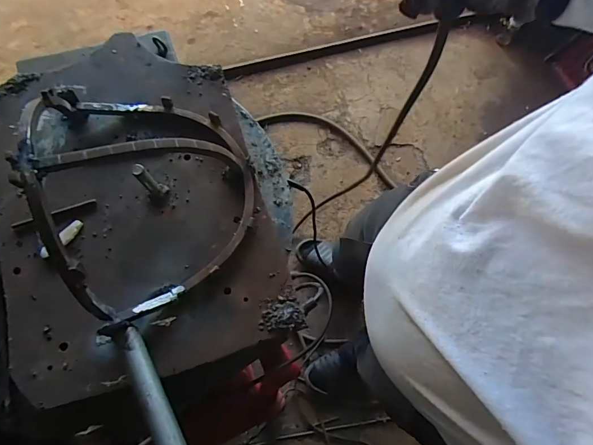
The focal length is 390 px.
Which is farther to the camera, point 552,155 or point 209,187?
point 209,187

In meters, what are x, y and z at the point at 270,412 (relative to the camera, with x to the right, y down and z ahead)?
(-0.066, 0.490, 1.016)

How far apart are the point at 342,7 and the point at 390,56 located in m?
0.326

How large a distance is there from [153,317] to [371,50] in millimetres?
1509

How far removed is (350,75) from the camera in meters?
1.548

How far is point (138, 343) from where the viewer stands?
37.0cm

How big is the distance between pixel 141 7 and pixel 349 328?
5.172ft

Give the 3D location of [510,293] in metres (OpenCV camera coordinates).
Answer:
(0.123, 0.041, 0.224)

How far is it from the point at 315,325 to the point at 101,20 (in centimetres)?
147.2

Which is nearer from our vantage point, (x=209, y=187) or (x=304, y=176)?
(x=209, y=187)

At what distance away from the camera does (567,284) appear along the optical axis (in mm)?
201

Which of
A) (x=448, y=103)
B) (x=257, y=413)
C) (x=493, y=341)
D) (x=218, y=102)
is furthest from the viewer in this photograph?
(x=448, y=103)

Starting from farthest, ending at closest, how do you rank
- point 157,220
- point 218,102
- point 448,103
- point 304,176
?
point 448,103 → point 304,176 → point 218,102 → point 157,220

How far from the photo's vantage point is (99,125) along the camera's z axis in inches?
18.28

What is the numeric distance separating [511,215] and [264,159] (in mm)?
308

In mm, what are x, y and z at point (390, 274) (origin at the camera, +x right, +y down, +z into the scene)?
(74, 41, 308)

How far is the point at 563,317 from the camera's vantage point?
0.662ft

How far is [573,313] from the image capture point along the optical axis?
0.197 meters

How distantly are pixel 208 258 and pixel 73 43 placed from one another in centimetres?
159.5

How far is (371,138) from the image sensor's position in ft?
4.753

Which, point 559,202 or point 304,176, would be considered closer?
point 559,202

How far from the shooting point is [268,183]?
0.470m

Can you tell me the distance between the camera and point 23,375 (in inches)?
14.87
